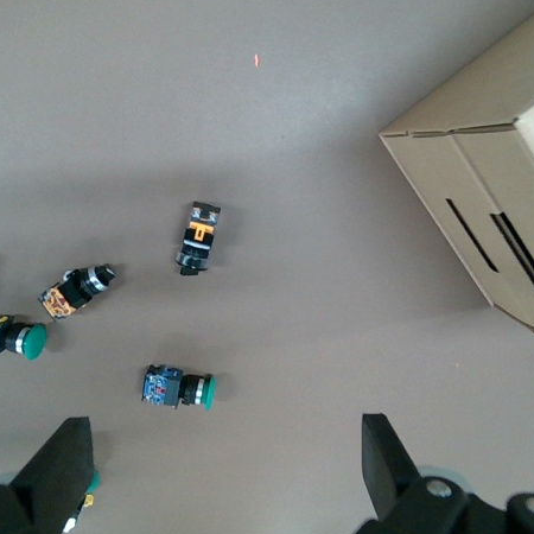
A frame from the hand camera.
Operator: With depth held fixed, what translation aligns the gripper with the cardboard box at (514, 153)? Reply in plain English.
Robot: 0.157 m to the right and 0.106 m up in the end effector's frame.
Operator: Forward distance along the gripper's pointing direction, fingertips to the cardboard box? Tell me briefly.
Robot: Roughly 0.106 m ahead of the tips.
